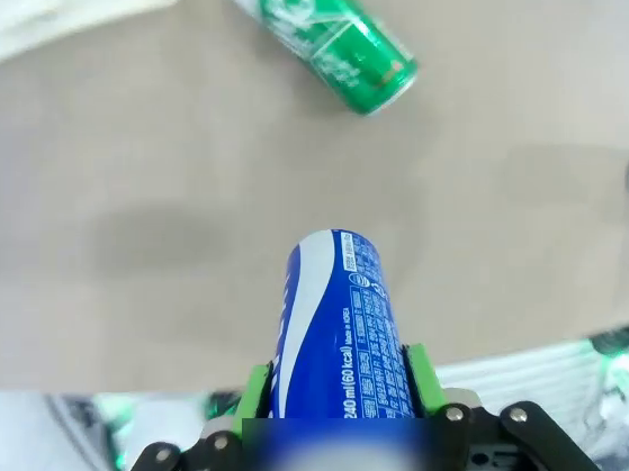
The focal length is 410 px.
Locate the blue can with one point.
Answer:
(339, 306)

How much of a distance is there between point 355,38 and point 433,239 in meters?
0.177

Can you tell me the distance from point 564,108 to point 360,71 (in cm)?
20.5

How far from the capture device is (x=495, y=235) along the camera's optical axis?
0.332 metres

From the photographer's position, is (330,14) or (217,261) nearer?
(330,14)

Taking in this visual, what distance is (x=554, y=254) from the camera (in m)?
0.350

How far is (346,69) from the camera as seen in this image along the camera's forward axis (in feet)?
0.735

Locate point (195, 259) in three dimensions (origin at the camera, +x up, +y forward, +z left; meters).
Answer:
(-0.017, 0.303, 0.091)

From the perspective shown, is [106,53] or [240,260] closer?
[106,53]

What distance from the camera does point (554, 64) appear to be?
0.283 meters

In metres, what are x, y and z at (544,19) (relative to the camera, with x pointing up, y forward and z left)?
(0.182, 0.268, -0.188)

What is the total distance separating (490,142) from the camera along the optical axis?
0.301 metres

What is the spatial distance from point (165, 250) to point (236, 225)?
0.059 metres

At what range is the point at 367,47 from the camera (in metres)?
0.216

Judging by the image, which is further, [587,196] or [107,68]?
[587,196]

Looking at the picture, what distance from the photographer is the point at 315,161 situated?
28.9 cm

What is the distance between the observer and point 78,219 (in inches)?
10.95

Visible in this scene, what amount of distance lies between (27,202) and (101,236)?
71 millimetres
